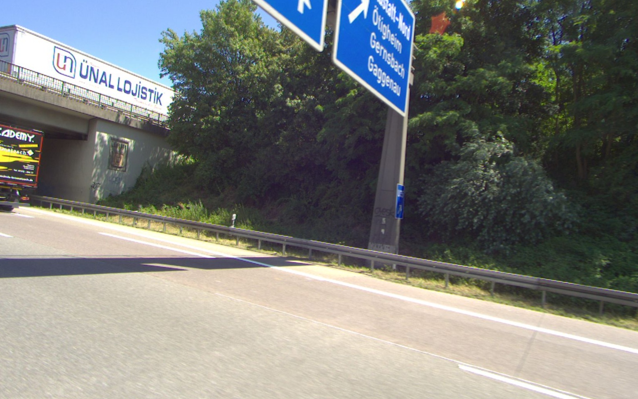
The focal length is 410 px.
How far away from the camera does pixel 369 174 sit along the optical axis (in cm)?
2037

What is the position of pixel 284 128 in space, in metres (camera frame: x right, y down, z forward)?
(-2.07, -4.05, 24.54)

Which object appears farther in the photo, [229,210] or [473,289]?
[229,210]

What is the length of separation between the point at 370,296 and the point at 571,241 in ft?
32.2

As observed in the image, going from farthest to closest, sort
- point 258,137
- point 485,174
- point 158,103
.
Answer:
point 158,103 → point 258,137 → point 485,174

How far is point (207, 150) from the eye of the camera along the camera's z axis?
27427mm

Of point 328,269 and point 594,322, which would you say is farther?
point 328,269

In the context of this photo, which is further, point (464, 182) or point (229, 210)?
point (229, 210)

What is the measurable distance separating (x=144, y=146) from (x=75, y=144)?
4583mm

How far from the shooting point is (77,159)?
96.0 feet

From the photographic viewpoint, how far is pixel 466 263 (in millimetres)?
14790

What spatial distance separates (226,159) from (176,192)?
480 cm

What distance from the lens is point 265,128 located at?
24963mm

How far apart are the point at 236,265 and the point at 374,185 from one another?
888cm

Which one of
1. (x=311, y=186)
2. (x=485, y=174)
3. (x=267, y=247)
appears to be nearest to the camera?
(x=485, y=174)

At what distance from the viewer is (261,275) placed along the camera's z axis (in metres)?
10.4

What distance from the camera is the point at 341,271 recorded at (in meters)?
13.7

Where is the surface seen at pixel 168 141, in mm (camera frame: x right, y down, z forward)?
(-10563, -3899, 28751)

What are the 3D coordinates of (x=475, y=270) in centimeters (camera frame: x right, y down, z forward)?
(456, 200, 1171)

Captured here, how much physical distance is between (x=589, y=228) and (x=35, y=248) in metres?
17.9

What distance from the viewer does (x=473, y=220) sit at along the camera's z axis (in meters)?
16.1

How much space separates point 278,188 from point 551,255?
15.2m

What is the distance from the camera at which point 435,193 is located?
16.7m
